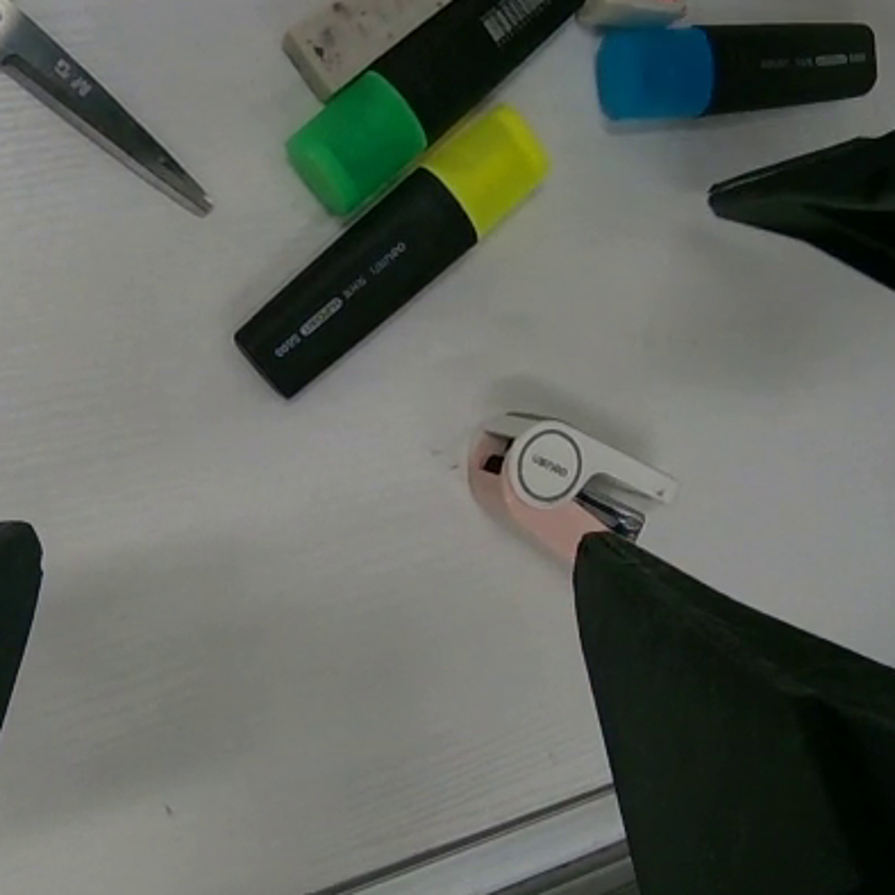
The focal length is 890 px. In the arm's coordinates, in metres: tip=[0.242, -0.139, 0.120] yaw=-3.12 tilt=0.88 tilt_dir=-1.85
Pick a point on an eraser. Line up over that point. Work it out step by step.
Eraser: at (375, 14)
Spot straight below the gripper: (188, 484)
Gap right in the image ~ 0.050 m
Gap up in the image ~ 0.129 m
Image right, in the arm's axes = (cos(yaw), sin(yaw)) = (cos(-3.12), sin(-3.12)) = (-1.000, -0.022)
Image up, in the arm's axes = (-sin(yaw), cos(yaw)) = (0.022, -1.000)
Move = gap right * image right + gap up * image up = 0.050 * (-1.000, -0.022) + 0.129 * (0.022, -1.000) = (-0.047, -0.130) m
Target = tip + move = (0.242, -0.139) + (-0.047, -0.130) = (0.195, -0.269) m
Distance to move = sqrt((-0.047)**2 + (-0.130)**2) = 0.138 m
Lined up already (within 0.02 m)? 0.138 >= 0.02, so no
